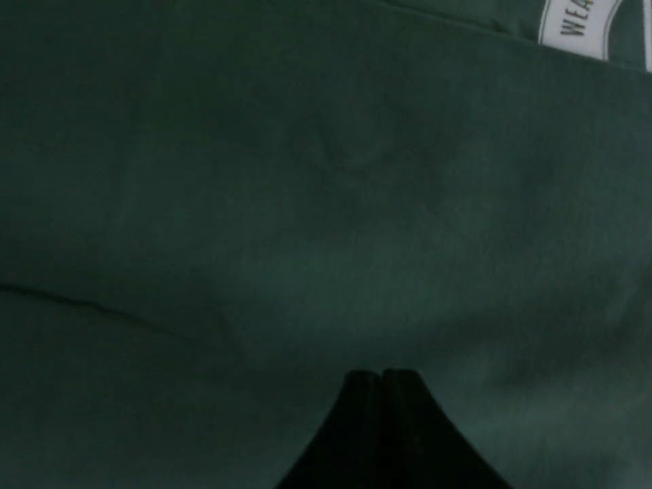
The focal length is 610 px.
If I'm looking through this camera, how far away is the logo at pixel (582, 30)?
7.7 inches
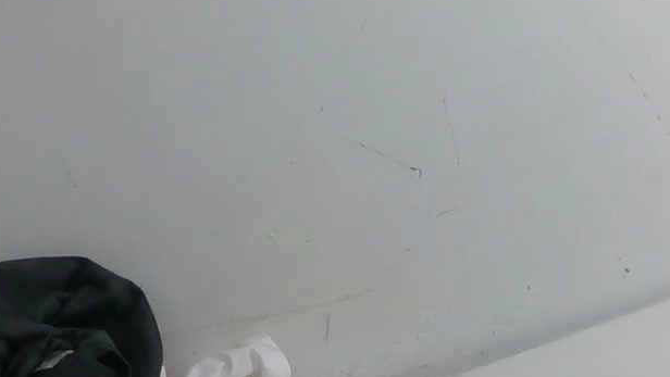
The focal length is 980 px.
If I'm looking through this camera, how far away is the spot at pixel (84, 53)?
29.7 inches
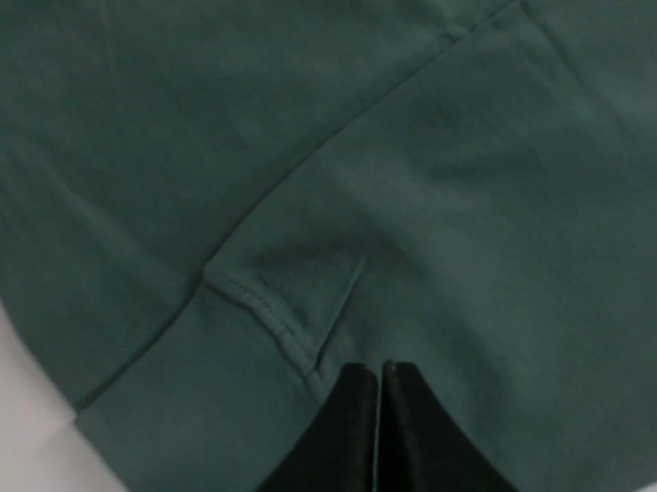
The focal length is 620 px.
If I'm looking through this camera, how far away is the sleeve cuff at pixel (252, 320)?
7.2 inches
